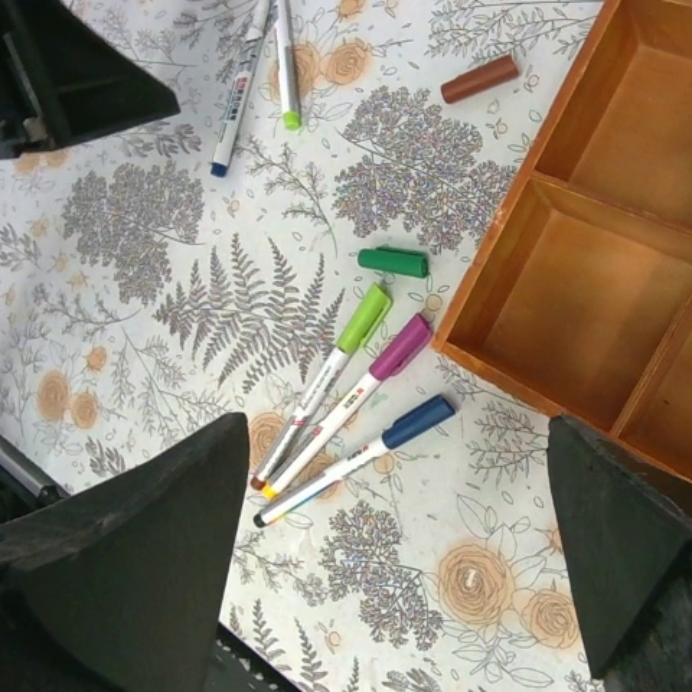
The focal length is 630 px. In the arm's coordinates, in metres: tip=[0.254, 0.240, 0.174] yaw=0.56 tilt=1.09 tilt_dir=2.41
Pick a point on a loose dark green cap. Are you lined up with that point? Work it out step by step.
Loose dark green cap: pixel (391, 261)
Where the gripper would land, going straight down: (566, 432)
Error right in the image ≈ -0.090 m
Error up in the image ≈ 0.093 m
Image right, in the arm's axes = (cos(yaw), sin(yaw)) = (cos(0.56), sin(0.56)) = (0.847, 0.531)
Image up, in the arm's axes = (-sin(yaw), cos(yaw)) = (-0.531, 0.847)
Move = error right × image right + error up × image up = -0.090 × (0.847, 0.531) + 0.093 × (-0.531, 0.847) = (-0.126, 0.031) m
Target = tip + move = (0.254, 0.240) + (-0.126, 0.031) = (0.128, 0.271) m
Distance to move = √((-0.126)² + 0.031²) = 0.130 m
Lined up (within 0.02 m)? 0.130 ≥ 0.02, so no
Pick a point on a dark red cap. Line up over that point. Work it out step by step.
Dark red cap: pixel (480, 77)
Where the gripper would land, going straight down: (566, 432)
Error right in the image ≈ -0.036 m
Error up in the image ≈ 0.187 m
Image right, in the arm's axes = (cos(yaw), sin(yaw)) = (cos(0.56), sin(0.56)) = (0.847, 0.531)
Image up, in the arm's axes = (-sin(yaw), cos(yaw)) = (-0.531, 0.847)
Move = error right × image right + error up × image up = -0.036 × (0.847, 0.531) + 0.187 × (-0.531, 0.847) = (-0.130, 0.139) m
Target = tip + move = (0.254, 0.240) + (-0.130, 0.139) = (0.124, 0.379) m
Distance to move = √((-0.130)² + 0.139²) = 0.190 m
Lined up already (within 0.02 m)? 0.190 ≥ 0.02, so no
